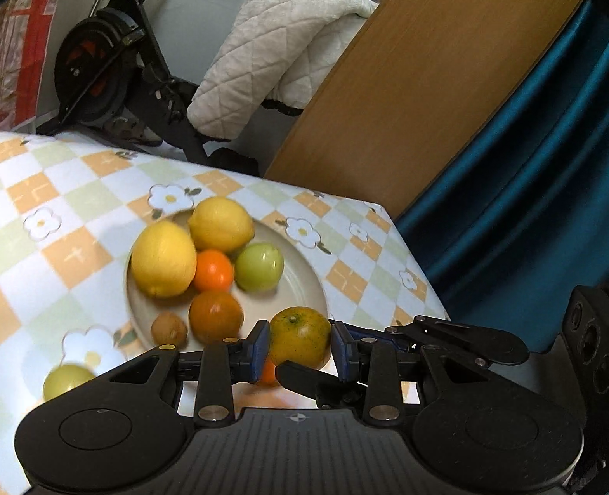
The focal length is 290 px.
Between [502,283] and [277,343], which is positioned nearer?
[277,343]

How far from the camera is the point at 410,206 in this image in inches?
25.26

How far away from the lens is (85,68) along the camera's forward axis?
699 millimetres

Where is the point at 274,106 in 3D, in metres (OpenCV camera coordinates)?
(-0.079, -0.381, 0.715)

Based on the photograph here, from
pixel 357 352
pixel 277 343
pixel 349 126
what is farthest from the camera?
pixel 349 126

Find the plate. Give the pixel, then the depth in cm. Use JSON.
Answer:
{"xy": [306, 280], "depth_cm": 31.6}

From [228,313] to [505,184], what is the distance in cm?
57.1

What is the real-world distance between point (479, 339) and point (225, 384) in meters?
0.17

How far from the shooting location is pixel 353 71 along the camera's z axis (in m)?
0.47

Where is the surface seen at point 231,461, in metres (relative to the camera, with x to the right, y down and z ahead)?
(-0.013, 0.039, 0.041)

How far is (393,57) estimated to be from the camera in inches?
17.22

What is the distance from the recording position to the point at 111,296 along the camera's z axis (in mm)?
205

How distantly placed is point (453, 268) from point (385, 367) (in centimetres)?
58.8

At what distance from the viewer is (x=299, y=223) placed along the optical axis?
415 mm

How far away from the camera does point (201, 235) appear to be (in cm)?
25.6

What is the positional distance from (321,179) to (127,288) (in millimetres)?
500

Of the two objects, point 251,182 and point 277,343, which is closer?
point 277,343

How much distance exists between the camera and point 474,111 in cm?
47.3
